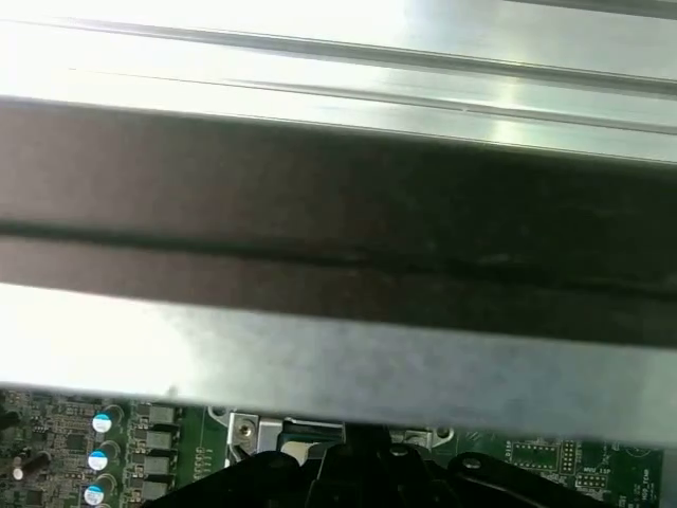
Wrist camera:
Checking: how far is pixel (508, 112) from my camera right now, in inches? 7.8 inches
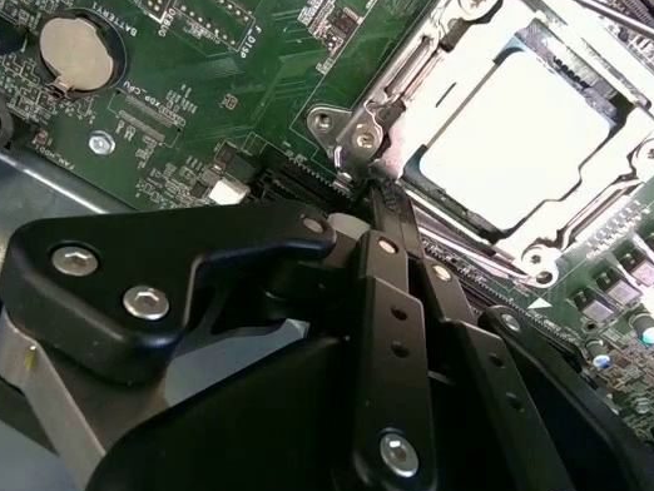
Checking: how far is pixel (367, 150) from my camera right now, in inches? 5.8 inches
